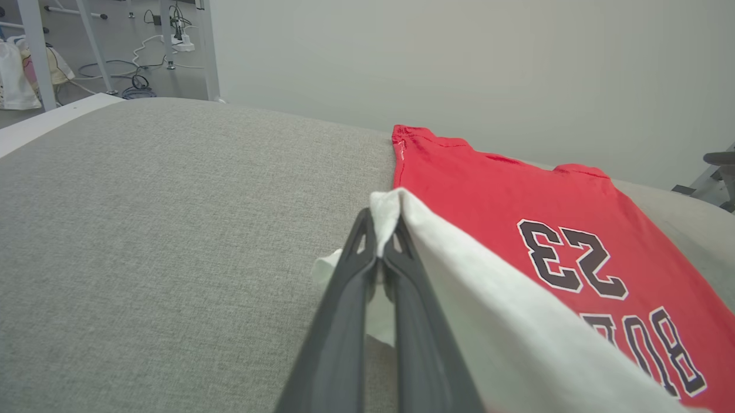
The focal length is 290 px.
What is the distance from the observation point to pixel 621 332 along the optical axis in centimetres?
21.2

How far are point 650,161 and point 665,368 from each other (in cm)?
68.2

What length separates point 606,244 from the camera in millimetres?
290

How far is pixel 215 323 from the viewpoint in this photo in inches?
6.70

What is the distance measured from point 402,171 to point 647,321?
251 mm

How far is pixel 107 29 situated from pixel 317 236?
227.4cm

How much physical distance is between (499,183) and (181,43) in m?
1.879

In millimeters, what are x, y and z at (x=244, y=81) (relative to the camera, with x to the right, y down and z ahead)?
(-270, -276, 615)

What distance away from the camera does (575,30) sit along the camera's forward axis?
0.494 m

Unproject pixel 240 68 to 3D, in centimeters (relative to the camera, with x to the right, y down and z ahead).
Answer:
(-27.1, -29.7, 59.8)

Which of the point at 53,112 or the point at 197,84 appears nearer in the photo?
the point at 53,112

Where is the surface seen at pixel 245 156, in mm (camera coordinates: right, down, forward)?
(-126, -52, 294)

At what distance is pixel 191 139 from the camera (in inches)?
12.01

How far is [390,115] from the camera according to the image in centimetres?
63.4

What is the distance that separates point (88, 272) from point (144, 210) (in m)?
0.059

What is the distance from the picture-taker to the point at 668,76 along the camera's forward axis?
0.528 metres

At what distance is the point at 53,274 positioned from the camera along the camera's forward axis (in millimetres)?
172

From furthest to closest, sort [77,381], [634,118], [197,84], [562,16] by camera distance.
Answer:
[197,84] > [634,118] > [562,16] > [77,381]

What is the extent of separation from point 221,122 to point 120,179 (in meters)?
0.135

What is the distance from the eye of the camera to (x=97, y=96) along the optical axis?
70.3 cm

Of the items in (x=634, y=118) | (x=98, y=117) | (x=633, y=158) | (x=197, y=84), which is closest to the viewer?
(x=98, y=117)

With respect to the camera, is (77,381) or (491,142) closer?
(77,381)

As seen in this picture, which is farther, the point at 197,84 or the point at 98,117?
the point at 197,84
